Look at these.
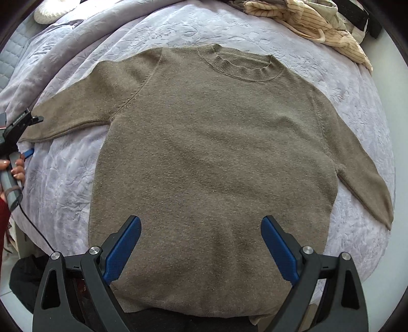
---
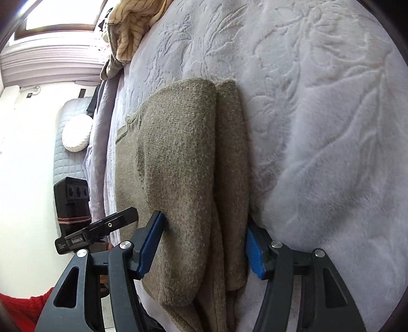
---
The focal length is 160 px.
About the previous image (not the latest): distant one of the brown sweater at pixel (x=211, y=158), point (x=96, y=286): the brown sweater at pixel (x=211, y=158)
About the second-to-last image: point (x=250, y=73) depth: 25 centimeters
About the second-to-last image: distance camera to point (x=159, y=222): 20 centimeters
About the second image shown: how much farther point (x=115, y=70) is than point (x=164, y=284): 32 centimeters
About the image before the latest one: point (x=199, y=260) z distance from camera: 19 centimeters
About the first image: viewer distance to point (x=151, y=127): 23 centimeters
